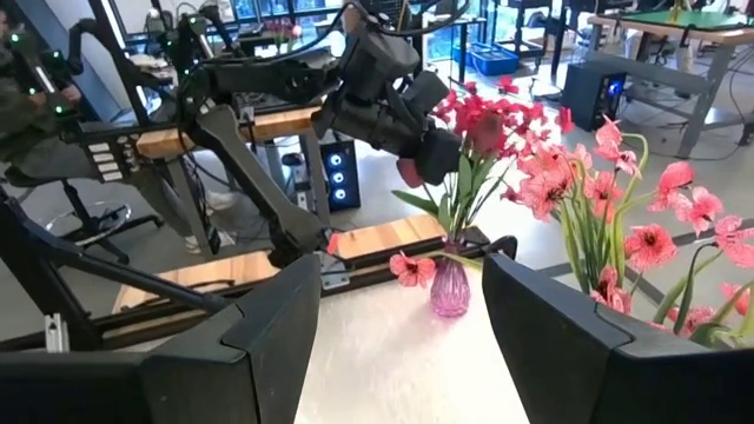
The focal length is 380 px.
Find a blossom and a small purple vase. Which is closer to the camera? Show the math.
Blossom: pixel (412, 270), depth ~ 30.4 cm
Small purple vase: pixel (449, 293), depth ~ 64.8 cm
Compare the depths: 30.4 < 64.8
Closer: blossom
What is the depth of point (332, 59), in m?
0.46
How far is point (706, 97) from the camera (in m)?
2.59
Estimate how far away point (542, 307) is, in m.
0.08
